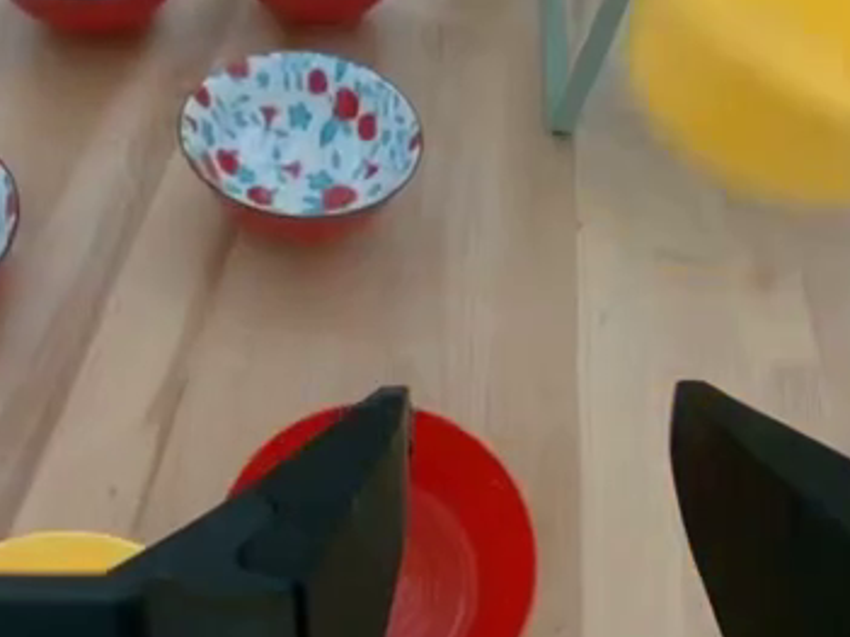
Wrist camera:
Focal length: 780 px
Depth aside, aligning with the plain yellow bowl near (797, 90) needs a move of 2.9 in to the right and 1.3 in up.
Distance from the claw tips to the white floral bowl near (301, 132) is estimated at 14.2 in.
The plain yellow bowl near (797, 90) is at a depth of 7.5 in.
